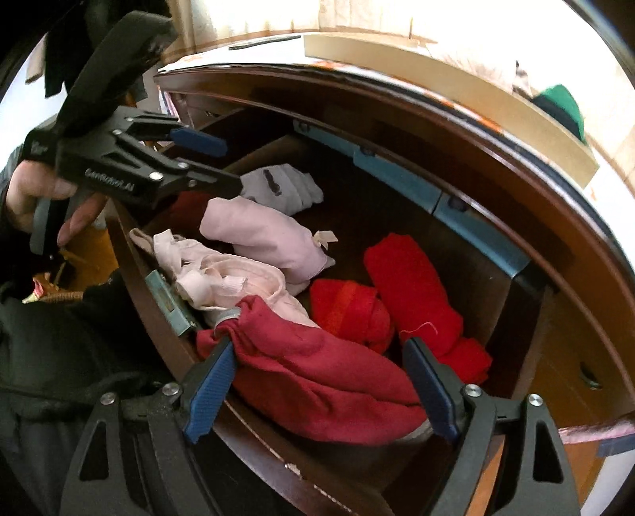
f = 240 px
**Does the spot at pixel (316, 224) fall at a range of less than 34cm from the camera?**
Yes

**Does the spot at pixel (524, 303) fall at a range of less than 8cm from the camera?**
No

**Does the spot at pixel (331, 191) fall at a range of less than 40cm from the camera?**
Yes

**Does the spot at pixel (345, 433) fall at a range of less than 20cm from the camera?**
Yes

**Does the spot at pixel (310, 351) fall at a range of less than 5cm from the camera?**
No

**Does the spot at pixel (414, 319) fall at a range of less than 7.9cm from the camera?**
No

